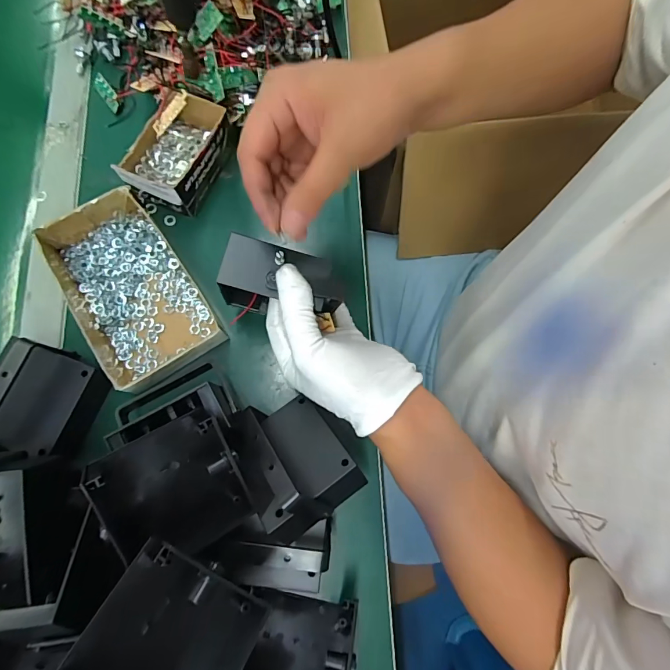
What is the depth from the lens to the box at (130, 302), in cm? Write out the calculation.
Edge pixels: (82, 205), (176, 370)
Actual size across the view ≈ 18.3 cm
Size in pixels = sqrt((176 - 82)^2 + (370 - 205)^2) = 190 px
Focal length ≈ 390 px
Depth = focal length * actual size / size in pixels = 390 * 18.3 / 190 = 37.6 cm
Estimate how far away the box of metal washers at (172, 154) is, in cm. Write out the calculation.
Edge pixels: (208, 100), (151, 197)
Actual size across the view ≈ 11.6 cm
Size in pixels = sqrt((208 - 151)^2 + (197 - 100)^2) = 113 px
Depth = focal length * actual size / size in pixels = 390 * 11.6 / 113 = 40.0 cm
